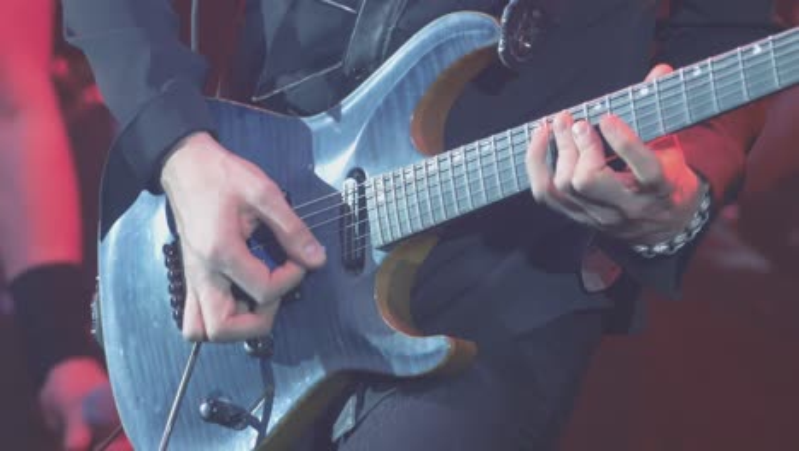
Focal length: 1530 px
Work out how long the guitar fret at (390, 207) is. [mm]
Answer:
56 mm
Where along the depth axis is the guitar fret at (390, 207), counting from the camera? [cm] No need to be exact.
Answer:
135 cm
